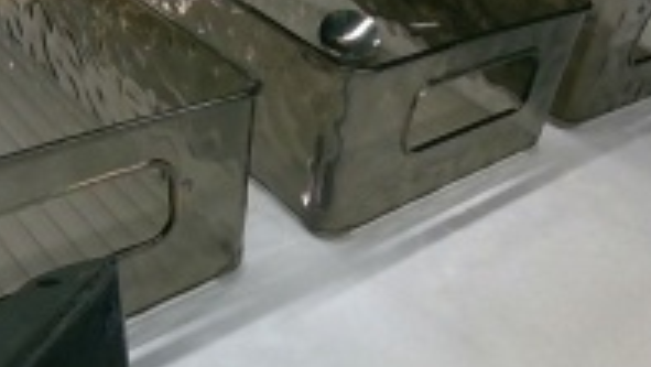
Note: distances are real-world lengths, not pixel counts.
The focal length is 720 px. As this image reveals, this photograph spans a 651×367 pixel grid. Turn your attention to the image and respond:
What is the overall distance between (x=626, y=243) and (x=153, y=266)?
20.6cm

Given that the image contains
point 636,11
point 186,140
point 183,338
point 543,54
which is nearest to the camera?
point 186,140

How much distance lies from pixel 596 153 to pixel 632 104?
0.244ft

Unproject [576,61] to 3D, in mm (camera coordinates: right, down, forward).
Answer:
(131, -63, 375)

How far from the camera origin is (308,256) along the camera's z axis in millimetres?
282

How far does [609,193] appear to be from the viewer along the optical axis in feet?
1.14

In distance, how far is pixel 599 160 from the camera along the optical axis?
371 millimetres

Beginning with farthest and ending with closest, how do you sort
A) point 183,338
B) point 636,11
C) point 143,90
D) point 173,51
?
point 636,11
point 143,90
point 173,51
point 183,338

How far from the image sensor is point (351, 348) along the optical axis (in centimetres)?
24.5

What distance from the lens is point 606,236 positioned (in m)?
0.32

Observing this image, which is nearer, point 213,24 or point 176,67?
point 176,67

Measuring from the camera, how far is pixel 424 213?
31.4 cm

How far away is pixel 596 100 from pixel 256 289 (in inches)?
9.15

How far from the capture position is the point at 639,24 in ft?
1.23

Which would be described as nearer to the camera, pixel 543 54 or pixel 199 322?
pixel 199 322

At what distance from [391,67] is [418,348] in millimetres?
99

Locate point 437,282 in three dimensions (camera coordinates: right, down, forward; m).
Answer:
(0.044, 0.039, 0.279)

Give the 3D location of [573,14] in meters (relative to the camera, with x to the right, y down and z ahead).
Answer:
(0.110, -0.074, 0.321)

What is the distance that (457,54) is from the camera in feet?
0.91

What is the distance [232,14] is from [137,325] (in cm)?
12.5

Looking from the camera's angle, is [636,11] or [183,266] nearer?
[183,266]

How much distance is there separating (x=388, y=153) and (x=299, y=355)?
88 millimetres

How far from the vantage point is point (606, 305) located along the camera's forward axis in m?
0.28
